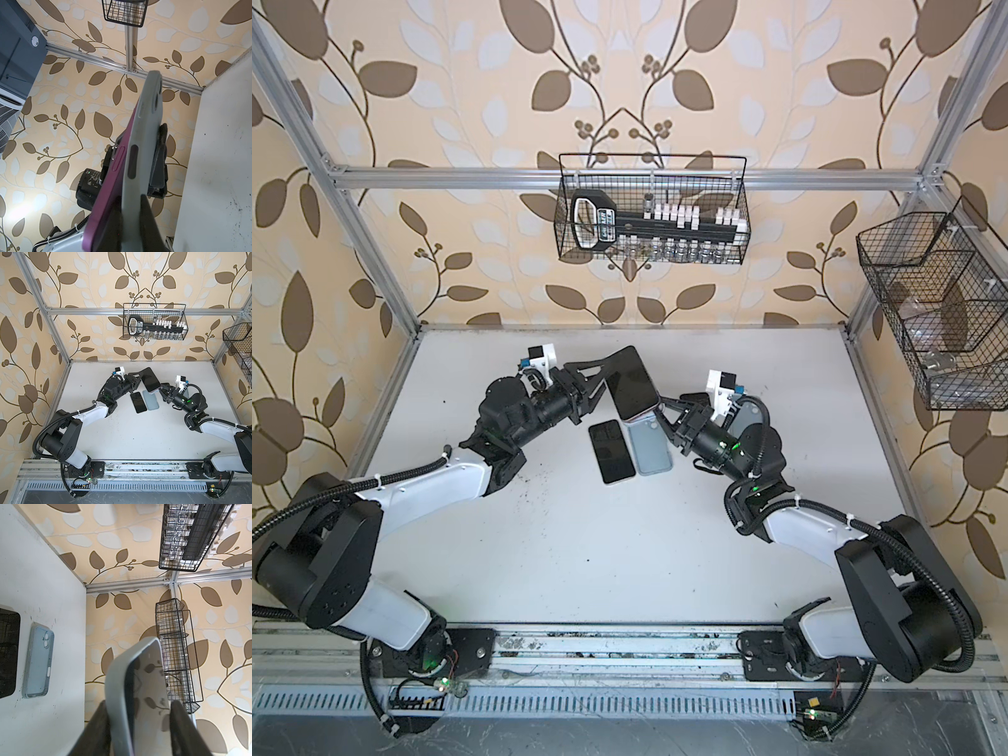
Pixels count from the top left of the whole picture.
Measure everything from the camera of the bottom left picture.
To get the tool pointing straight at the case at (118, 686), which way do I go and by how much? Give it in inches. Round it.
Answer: Left by 0 inches / up by 1 inch.
